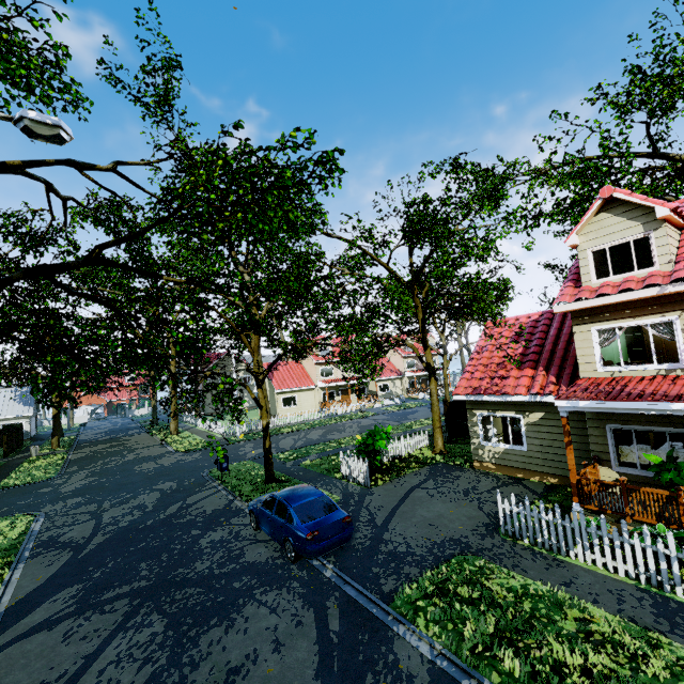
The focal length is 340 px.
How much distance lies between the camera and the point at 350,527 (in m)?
9.59

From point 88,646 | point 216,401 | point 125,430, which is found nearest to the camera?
point 88,646

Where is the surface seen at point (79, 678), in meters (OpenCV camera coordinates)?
(-4.75, 6.08, 6.19)

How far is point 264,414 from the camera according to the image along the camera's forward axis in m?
16.5

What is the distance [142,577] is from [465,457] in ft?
43.6

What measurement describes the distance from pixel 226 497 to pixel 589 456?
46.9 ft

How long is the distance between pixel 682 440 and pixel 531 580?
1147 cm

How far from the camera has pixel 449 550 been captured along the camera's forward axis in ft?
29.5

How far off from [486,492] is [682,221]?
10.3 metres

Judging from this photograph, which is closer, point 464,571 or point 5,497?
point 464,571

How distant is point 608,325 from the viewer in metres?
10.3

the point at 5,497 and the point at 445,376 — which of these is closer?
the point at 5,497

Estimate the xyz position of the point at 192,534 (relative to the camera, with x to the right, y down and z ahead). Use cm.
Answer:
(-507, 657, 1164)

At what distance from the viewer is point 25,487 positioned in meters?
19.9

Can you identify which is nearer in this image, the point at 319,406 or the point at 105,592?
the point at 105,592

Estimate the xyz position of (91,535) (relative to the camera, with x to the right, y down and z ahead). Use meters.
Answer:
(-9.03, 6.99, 12.32)

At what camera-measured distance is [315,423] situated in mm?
34031

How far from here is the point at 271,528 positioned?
33.8 feet

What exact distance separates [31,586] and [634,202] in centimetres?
1998

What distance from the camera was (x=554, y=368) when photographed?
41.7ft

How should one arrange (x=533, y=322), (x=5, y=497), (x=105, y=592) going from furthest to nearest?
1. (x=5, y=497)
2. (x=533, y=322)
3. (x=105, y=592)

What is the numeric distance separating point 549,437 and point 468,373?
414cm

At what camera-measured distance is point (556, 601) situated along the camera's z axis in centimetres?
682
